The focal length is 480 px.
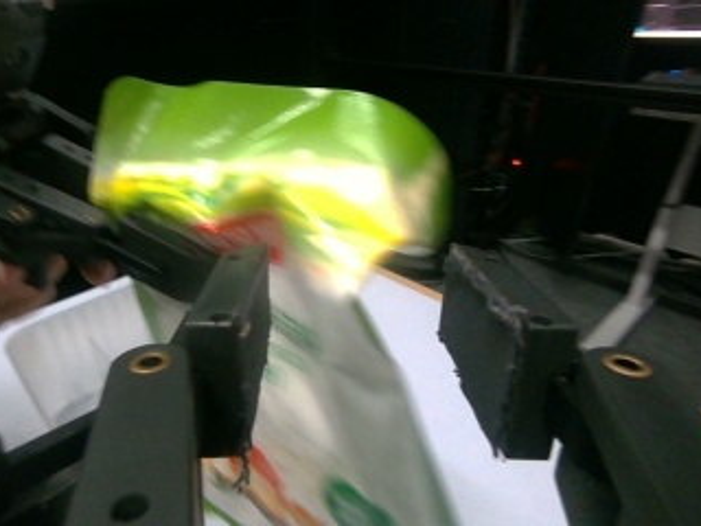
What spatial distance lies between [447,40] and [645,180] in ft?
3.063

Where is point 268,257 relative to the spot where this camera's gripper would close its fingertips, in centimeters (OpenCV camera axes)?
(-1.6, -0.8, -1.5)

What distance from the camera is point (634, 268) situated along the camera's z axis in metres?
1.954

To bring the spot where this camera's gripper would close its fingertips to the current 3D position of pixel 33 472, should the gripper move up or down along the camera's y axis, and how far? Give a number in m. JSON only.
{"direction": "down", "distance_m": 0.020}

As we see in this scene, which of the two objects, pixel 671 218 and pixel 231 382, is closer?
pixel 231 382

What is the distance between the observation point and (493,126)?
1808mm

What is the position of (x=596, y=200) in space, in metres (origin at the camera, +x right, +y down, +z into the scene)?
(1.004, -0.256, 2.036)

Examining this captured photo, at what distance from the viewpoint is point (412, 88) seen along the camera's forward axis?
1.555 meters

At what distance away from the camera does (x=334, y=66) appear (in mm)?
1510

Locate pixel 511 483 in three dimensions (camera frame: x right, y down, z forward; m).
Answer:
(0.124, 0.172, 0.381)

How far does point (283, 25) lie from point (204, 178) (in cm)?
140.9

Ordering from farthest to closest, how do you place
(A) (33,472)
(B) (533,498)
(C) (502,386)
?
(B) (533,498)
(C) (502,386)
(A) (33,472)

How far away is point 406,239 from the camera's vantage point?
0.463 ft

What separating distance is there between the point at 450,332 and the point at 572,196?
188.5 centimetres

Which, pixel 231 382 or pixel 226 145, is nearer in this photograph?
pixel 231 382

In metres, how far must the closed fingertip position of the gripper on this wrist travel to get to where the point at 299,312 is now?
0.035

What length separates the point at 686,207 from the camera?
1.518m

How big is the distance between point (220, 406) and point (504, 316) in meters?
0.047

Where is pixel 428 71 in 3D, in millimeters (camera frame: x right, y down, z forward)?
(217, -544, 1370)

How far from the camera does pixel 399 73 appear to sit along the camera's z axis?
1457mm

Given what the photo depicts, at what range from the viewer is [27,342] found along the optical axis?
0.382m

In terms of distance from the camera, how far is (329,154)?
0.481ft

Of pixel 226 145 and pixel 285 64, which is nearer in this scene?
pixel 226 145

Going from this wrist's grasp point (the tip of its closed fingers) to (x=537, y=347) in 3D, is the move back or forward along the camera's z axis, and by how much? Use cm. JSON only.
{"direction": "back", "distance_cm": 3.9}

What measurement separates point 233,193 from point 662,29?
176.1 centimetres

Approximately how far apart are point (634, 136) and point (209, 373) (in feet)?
6.946

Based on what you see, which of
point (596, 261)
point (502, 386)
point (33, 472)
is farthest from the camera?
point (596, 261)
